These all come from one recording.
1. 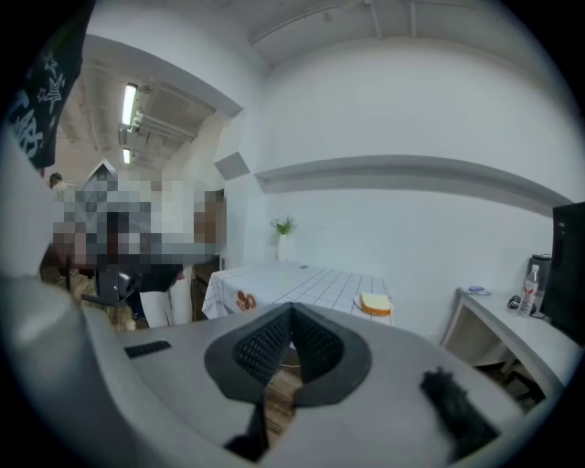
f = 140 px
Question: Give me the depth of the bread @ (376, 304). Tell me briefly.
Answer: Approximately 43.5 cm.

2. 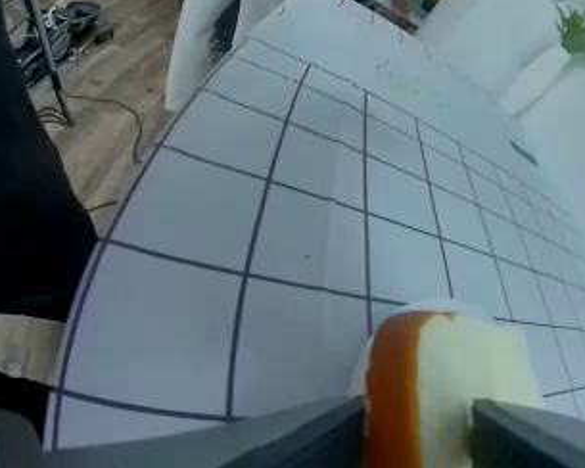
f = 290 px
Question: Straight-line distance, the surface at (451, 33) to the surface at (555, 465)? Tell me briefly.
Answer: Approximately 99.9 cm.

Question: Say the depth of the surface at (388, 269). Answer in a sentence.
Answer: Its depth is about 18.3 cm.

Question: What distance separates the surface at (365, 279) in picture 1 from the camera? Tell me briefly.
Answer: Roughly 74.0 cm.

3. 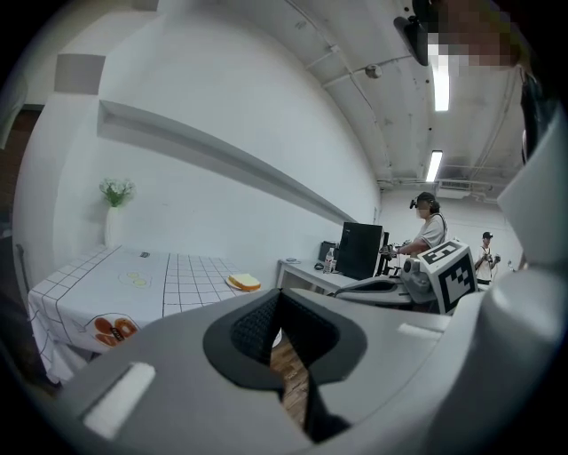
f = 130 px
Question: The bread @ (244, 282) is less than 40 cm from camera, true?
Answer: No

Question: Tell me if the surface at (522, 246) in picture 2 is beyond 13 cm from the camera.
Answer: Yes

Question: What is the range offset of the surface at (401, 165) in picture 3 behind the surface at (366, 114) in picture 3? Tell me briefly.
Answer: About 98.2 cm further away.

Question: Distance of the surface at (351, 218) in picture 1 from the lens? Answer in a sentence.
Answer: It's roughly 87.0 cm from the lens.

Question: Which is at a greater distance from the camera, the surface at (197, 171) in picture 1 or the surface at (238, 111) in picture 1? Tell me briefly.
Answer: the surface at (197, 171) in picture 1

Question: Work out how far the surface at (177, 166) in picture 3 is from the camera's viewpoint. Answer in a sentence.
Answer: It's about 64.0 cm away.

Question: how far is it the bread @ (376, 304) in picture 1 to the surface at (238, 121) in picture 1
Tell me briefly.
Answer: ~164.3 cm

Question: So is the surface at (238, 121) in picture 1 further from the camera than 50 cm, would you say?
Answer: Yes

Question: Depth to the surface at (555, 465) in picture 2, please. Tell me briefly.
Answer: Looks like 3.7 cm.

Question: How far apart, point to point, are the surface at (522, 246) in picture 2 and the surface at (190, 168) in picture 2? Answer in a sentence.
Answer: It's about 32.5 cm.

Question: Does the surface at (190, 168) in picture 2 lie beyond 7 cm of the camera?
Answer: Yes

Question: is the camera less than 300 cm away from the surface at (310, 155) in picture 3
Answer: Yes

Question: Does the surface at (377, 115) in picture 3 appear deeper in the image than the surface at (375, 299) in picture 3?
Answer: Yes

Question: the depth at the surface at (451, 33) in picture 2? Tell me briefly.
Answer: Approximately 68.1 cm.

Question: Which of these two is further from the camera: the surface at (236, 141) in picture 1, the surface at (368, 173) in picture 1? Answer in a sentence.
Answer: The surface at (236, 141) in picture 1 sits farther back.

